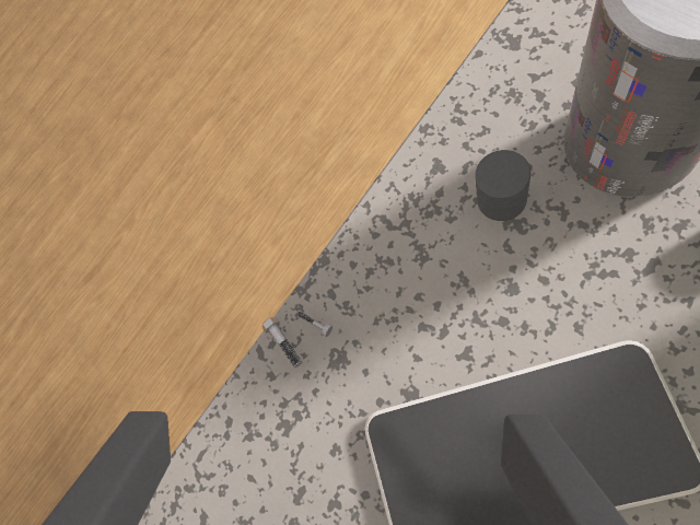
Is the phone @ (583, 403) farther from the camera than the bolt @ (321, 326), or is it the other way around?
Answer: the bolt
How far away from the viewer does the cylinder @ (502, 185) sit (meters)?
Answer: approximately 0.274 meters
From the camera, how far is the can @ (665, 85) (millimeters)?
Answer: approximately 198 millimeters
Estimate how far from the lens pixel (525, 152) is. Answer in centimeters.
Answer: approximately 31.1 centimeters
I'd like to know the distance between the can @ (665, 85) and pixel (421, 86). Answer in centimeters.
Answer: approximately 115.0 centimeters
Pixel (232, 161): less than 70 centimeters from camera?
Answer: no
